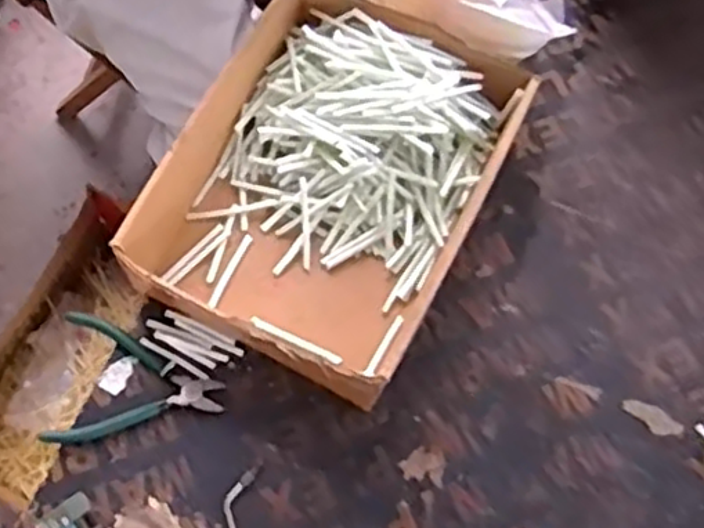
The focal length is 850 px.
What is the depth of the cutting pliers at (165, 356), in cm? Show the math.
Edges: (40, 439), (243, 349)
Actual size across the view ≈ 18.6 cm
Size in pixels = sqrt((243 - 40)^2 + (439 - 349)^2) = 222 px
Depth = focal length * actual size / size in pixels = 850 * 18.6 / 222 = 71.2 cm
